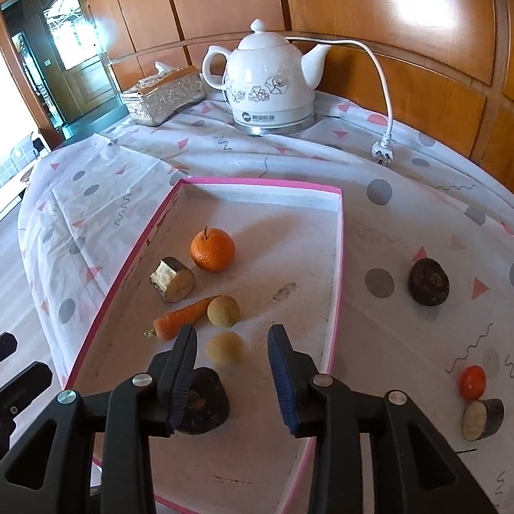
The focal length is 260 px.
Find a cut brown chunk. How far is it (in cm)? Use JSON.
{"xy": [174, 279], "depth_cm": 20.8}
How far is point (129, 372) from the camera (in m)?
0.196
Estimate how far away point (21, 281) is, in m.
1.138
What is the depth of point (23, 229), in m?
0.404
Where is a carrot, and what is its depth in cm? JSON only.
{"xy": [180, 318], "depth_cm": 20.1}
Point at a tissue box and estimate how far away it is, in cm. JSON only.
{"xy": [164, 95], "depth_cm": 47.4}
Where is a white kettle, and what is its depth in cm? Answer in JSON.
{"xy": [271, 84], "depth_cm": 31.0}
